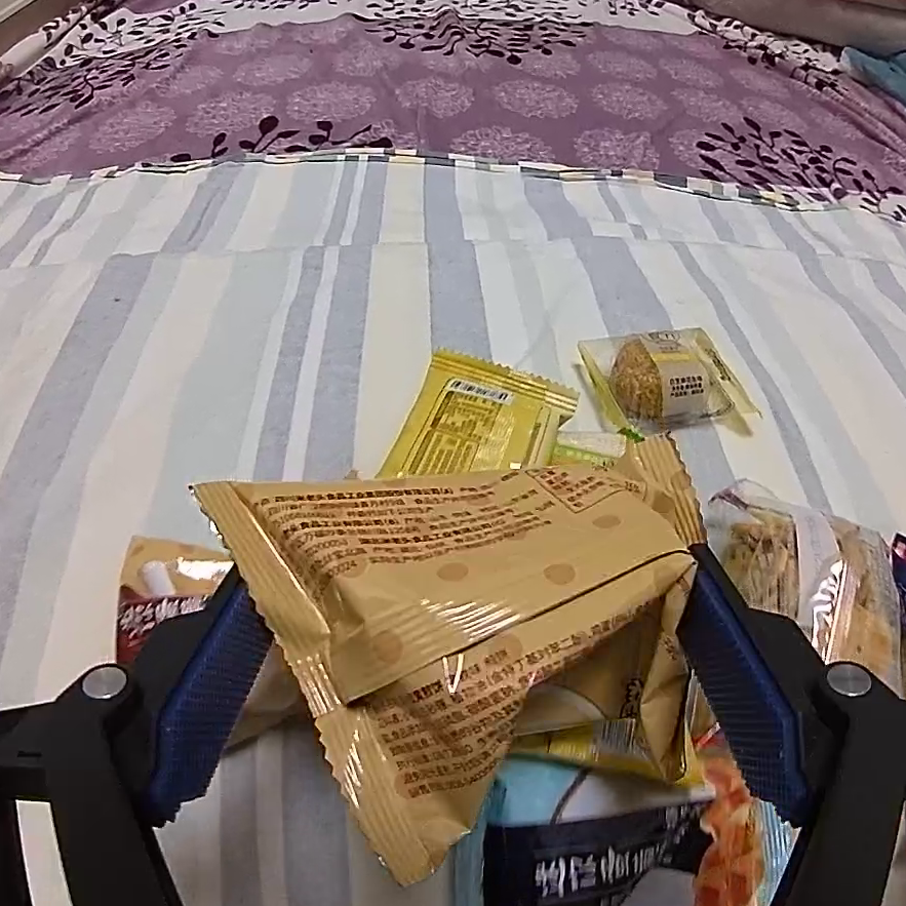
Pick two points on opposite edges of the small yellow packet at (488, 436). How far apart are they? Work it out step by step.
Physical size: about 4.7 cm
Endpoints: (410, 412), (550, 455)
Apparent size = sqrt((550 - 410)^2 + (455 - 412)^2) = 146 px
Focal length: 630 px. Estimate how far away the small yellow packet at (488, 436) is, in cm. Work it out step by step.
Depth = focal length * physical size / apparent size = 630 * 4.7 / 146 = 20.3 cm
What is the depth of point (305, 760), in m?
0.16
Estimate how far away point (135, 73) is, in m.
0.67
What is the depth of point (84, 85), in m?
0.65
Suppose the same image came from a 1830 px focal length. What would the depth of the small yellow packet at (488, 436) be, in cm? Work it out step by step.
Depth = focal length * physical size / apparent size = 1830 * 4.7 / 146 = 58.9 cm
